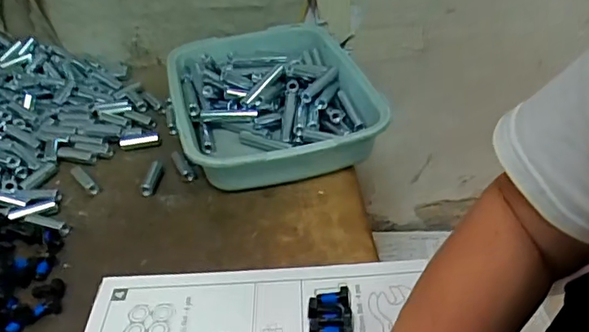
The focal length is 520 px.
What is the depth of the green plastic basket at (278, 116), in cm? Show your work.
Endpoints: (177, 132), (382, 95)
Physical span ≈ 26.9 cm
Span in the image = √((382 - 177)² + (132 - 95)²) = 208 px
Distance = focal length · physical span / span in the image = 520 · 26.9 / 208 = 67.2 cm
